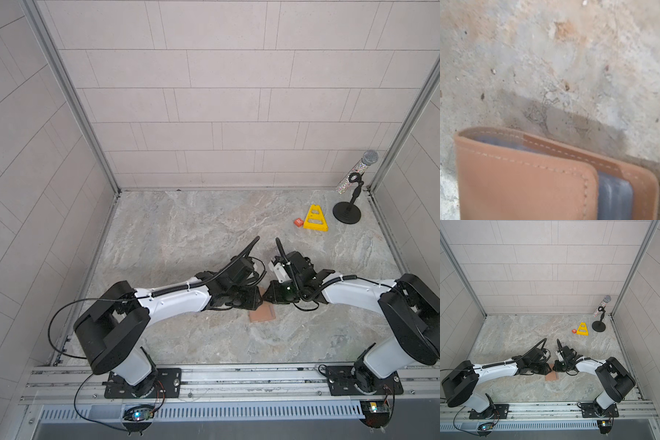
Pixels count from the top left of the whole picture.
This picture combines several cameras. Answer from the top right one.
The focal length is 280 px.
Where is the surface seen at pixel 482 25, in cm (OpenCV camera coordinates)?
(-3.0, -3.5, 13.0)

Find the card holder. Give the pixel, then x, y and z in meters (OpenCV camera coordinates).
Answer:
[531, 208], at (-0.006, 0.033, 0.101)

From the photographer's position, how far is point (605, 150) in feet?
0.32

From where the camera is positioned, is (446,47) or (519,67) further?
(446,47)

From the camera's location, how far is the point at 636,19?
0.08 metres

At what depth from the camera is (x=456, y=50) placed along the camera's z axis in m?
0.14

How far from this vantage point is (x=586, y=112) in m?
0.10

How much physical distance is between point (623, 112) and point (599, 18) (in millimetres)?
31

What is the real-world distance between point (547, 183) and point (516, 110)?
0.04 metres

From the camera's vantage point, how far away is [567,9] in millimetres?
99

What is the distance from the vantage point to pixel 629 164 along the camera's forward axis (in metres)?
0.09

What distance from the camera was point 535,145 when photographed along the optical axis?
0.374 ft

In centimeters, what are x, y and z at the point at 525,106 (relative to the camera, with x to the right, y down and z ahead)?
(-1.0, -0.1, 12.0)

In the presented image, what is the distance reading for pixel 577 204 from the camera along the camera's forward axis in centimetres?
9.0
